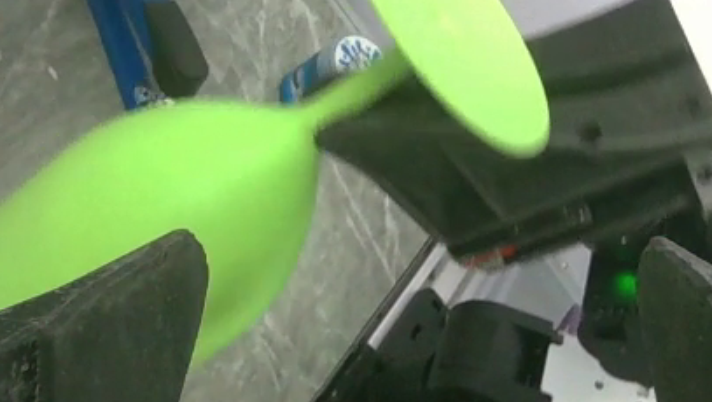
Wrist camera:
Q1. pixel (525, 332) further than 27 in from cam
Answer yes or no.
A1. no

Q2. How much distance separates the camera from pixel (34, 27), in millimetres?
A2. About 502 mm from the camera.

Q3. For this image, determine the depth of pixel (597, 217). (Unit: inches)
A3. 9.7 in, roughly.

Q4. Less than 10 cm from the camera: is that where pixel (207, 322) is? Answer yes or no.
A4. no

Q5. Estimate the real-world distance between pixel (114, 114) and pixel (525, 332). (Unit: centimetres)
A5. Somewhere around 30.5 cm.

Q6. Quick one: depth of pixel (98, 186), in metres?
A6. The camera is 0.203 m from pixel (98, 186).

